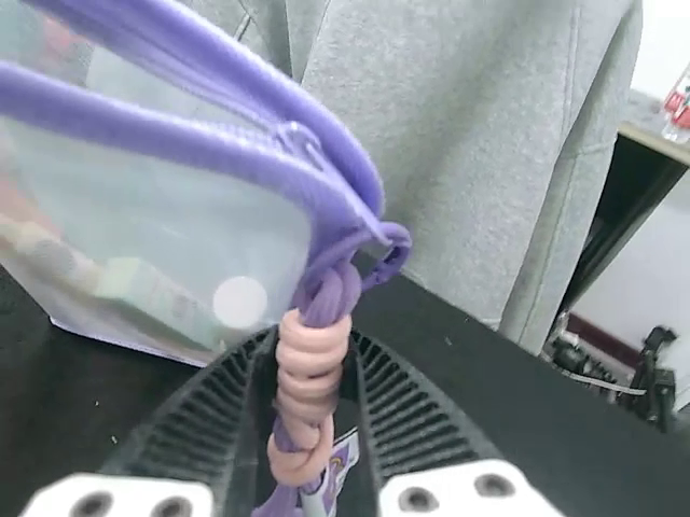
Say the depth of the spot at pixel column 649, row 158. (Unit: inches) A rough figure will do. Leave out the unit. 56
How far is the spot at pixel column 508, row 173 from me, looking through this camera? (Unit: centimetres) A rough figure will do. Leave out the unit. 57
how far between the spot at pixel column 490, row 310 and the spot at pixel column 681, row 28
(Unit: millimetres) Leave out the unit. 1482
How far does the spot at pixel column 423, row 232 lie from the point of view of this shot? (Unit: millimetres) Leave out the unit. 670
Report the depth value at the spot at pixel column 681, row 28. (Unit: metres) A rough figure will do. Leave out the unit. 1.54
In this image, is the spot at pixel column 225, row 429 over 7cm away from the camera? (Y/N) Y
